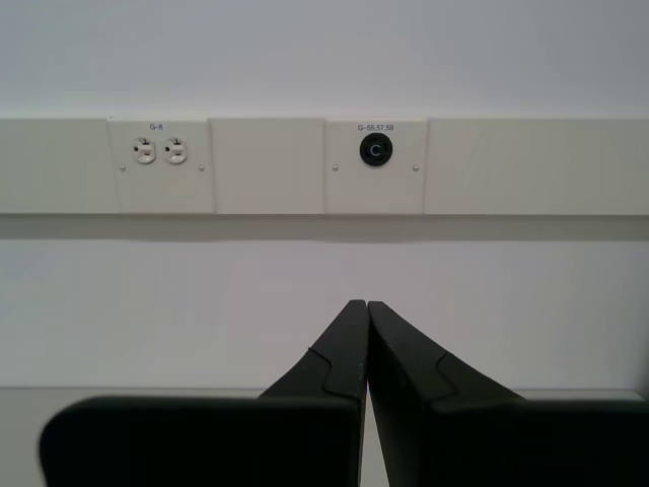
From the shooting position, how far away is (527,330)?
0.646 metres

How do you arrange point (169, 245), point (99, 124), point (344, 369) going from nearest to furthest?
1. point (344, 369)
2. point (99, 124)
3. point (169, 245)

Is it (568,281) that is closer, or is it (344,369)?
(344,369)

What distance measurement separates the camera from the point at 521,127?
1.653 feet

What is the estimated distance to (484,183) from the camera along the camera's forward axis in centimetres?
52.6

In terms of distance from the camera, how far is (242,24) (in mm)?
486

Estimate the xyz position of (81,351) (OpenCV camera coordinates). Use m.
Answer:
(-0.406, 0.169, 0.633)

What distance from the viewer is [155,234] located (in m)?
0.575

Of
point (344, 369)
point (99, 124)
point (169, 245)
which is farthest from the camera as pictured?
point (169, 245)

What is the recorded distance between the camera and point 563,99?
52.7 cm

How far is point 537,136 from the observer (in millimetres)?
509

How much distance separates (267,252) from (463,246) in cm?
29.9

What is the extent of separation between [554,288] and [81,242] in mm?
732

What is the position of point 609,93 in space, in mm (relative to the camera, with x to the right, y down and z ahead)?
(378, -208, 527)

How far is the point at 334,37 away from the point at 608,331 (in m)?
0.637

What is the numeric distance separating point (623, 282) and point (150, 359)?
2.554 feet

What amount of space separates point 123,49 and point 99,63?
35mm

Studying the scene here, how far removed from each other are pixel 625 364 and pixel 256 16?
2.626 feet

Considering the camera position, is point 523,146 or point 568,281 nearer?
point 523,146

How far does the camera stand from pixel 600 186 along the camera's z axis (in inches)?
21.05

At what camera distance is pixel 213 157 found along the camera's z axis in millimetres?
501

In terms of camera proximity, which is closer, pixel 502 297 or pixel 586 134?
pixel 586 134

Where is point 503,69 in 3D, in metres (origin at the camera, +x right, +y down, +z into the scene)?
(0.227, -0.235, 0.513)
